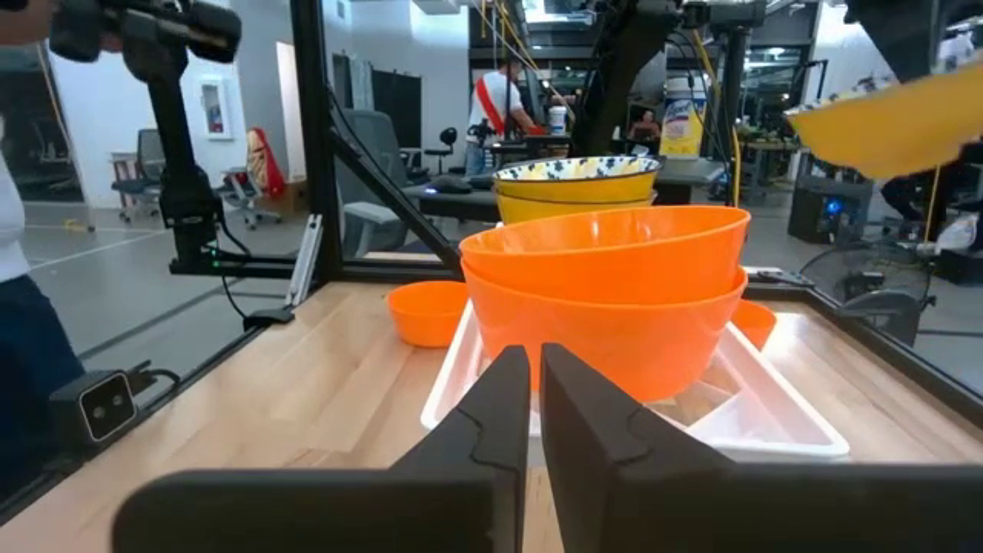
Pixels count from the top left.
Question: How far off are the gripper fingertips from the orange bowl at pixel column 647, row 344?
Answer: 7.0cm

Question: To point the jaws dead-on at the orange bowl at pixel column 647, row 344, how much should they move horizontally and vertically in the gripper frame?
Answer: right by 4.2cm, then down by 2.2cm

